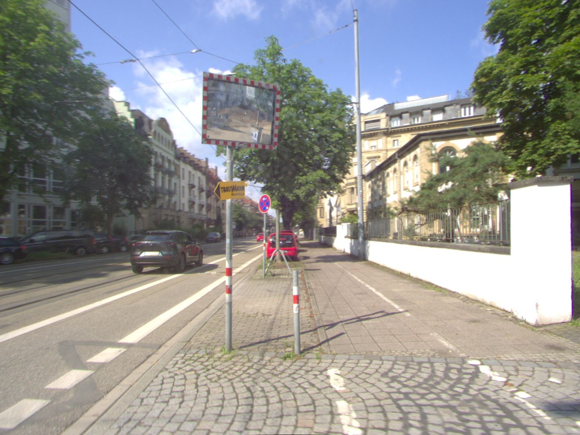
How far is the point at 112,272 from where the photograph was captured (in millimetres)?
12469

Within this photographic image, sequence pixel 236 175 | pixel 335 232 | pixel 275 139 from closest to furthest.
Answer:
pixel 275 139, pixel 335 232, pixel 236 175

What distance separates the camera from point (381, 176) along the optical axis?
38.2 m

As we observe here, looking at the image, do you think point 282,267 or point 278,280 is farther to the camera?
point 282,267

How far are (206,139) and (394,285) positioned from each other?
6.21 m

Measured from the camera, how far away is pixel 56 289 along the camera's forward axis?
8719mm

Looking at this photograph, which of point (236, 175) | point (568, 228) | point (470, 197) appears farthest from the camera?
point (236, 175)

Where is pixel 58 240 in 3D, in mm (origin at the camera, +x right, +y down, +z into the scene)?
(-15599, 1472, 23897)

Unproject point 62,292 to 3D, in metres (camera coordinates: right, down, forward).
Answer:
(-5.32, 1.68, 8.29)

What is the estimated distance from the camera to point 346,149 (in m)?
27.9

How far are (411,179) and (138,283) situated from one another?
2370 cm

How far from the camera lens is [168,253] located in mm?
12089

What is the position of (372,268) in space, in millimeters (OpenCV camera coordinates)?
(2939, 1739, 12671)

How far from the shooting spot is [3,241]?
18293mm

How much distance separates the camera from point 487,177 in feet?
55.8

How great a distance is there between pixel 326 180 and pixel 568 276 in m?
27.2

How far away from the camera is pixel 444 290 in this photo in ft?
24.6

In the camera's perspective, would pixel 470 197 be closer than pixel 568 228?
No

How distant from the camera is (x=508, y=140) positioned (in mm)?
18337

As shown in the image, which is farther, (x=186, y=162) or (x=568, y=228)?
(x=186, y=162)

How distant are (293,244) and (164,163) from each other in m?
50.1

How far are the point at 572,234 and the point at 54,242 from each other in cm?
2721

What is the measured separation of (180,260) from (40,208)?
3303cm
